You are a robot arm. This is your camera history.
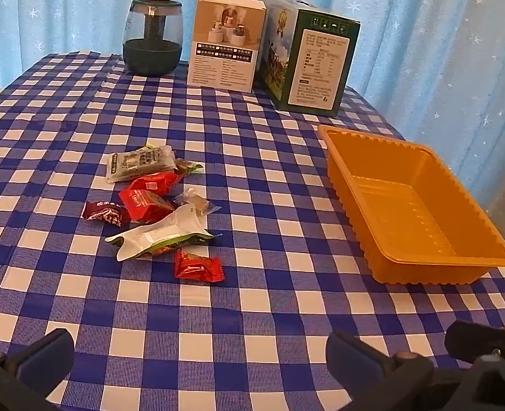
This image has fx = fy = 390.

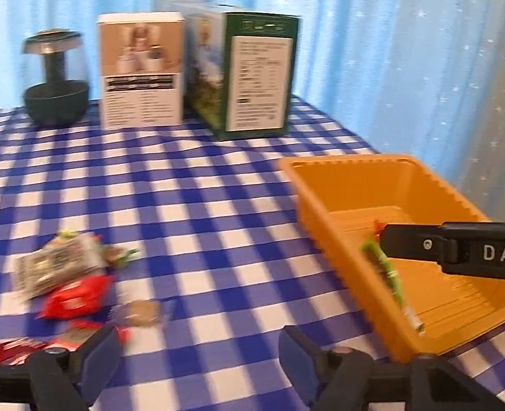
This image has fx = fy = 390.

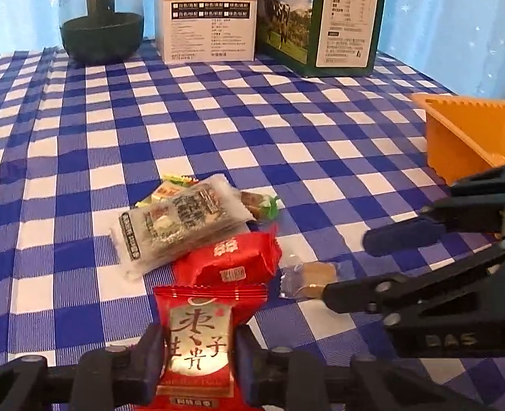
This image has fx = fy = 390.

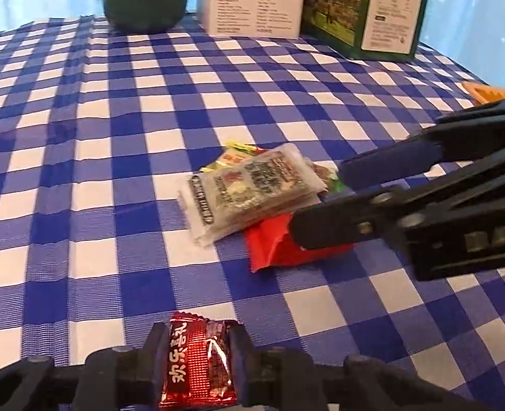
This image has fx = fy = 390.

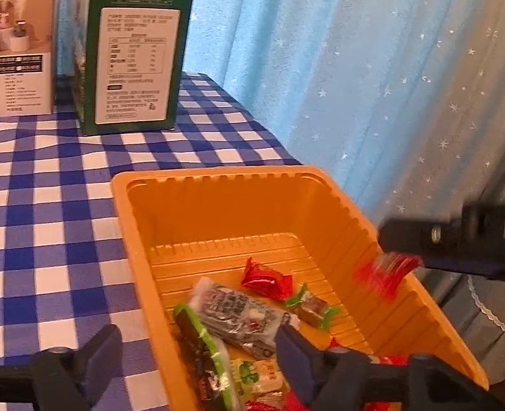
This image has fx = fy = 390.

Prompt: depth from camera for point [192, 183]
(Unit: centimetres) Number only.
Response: 33.4

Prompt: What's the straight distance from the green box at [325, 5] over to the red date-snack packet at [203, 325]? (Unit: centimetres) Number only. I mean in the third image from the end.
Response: 46.0

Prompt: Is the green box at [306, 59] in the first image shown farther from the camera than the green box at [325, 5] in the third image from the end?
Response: Yes

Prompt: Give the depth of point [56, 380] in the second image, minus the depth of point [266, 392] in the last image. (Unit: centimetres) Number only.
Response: -17.1

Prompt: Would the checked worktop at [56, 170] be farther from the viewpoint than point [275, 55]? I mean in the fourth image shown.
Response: No

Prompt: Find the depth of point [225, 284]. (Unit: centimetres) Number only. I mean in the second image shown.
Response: 35.4

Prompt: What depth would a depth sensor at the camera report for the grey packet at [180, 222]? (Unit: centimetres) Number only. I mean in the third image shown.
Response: 23.4

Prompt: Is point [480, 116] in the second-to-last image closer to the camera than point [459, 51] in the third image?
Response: Yes

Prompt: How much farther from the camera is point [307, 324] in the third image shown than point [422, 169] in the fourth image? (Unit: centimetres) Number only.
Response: 3.3

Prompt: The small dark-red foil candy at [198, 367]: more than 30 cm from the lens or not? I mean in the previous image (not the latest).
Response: No

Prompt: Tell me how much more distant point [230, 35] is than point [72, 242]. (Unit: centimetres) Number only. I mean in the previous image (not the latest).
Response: 30.6

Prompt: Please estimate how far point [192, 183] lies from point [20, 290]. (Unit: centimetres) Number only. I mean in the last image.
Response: 17.2

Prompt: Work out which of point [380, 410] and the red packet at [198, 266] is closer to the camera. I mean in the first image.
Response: point [380, 410]

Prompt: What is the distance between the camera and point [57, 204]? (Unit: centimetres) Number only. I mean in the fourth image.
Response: 23.2

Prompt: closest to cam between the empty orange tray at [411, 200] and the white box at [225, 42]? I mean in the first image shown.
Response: empty orange tray

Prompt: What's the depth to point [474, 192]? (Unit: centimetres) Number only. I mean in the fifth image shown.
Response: 105.6

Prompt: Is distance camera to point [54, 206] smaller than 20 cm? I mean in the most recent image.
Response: No

